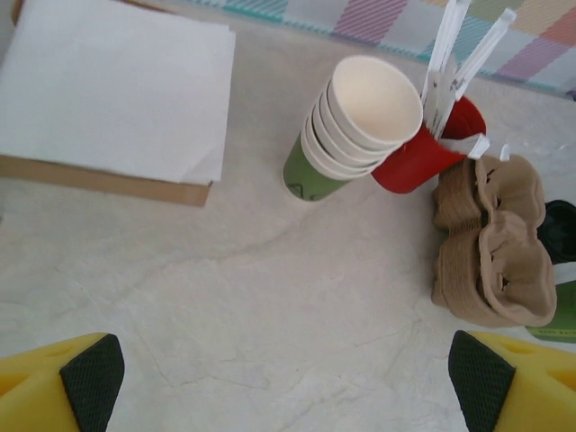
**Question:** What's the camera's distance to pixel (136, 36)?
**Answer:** 37.0 cm

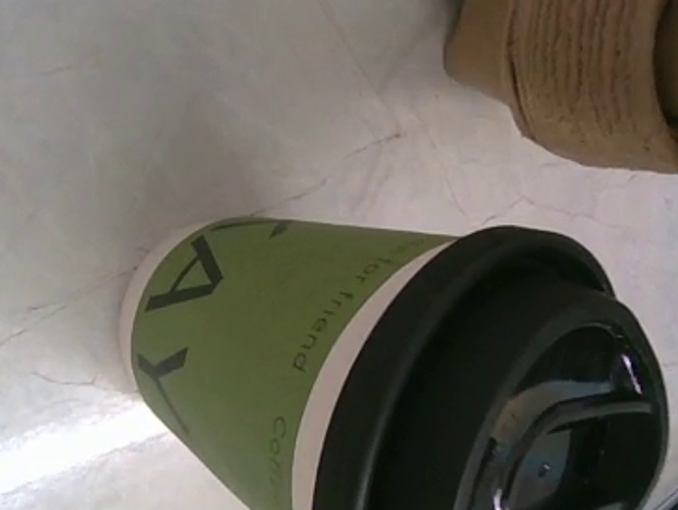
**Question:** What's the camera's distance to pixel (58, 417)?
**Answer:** 19.7 cm

